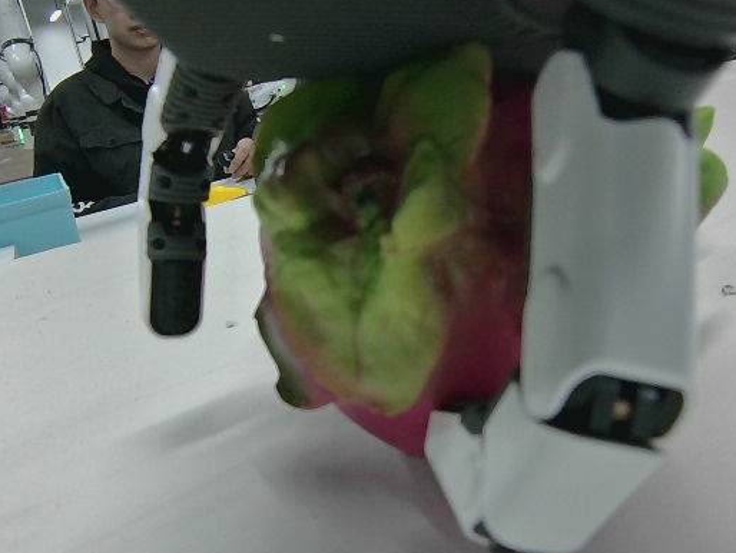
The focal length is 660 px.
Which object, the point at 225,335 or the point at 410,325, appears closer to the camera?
the point at 410,325

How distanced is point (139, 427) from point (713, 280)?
0.221m

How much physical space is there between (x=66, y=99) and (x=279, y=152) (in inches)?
57.79

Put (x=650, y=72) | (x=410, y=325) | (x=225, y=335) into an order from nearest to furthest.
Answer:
1. (x=650, y=72)
2. (x=410, y=325)
3. (x=225, y=335)

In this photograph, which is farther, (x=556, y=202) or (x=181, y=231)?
(x=181, y=231)

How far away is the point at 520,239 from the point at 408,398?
0.037m

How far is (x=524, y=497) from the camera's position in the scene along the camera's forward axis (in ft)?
0.261

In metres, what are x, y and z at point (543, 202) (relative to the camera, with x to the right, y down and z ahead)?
(0.021, -0.009, 0.079)

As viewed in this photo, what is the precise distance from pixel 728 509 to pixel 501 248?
8.1 centimetres

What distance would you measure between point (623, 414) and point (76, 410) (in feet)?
0.748

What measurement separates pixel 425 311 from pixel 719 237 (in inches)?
9.21

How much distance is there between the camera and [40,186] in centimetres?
88.3

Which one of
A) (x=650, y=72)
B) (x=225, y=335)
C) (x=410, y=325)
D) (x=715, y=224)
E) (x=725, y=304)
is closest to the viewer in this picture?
(x=650, y=72)

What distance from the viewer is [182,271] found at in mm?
185

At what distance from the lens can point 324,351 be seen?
13.0cm

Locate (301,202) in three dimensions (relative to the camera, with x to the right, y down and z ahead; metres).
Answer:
(-0.013, -0.014, 0.125)

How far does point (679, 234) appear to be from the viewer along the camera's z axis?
0.072 m

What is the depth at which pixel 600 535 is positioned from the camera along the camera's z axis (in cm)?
14.4

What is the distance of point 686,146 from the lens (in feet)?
0.240

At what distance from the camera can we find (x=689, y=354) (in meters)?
0.070

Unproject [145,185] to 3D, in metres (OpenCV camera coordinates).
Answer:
(-0.060, -0.024, 0.178)

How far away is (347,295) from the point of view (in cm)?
12.5

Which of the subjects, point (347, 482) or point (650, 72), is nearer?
point (650, 72)
